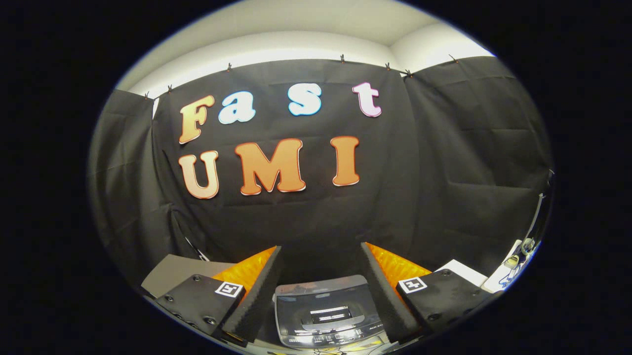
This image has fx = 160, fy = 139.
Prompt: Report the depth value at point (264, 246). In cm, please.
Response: around 91.4 centimetres

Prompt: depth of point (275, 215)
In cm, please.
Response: around 89.4 centimetres

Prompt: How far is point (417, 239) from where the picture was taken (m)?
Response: around 1.004 metres

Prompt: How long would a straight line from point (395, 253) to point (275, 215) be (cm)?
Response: around 98.2 centimetres

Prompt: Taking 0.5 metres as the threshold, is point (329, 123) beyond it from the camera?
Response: yes

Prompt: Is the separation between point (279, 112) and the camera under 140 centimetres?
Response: yes

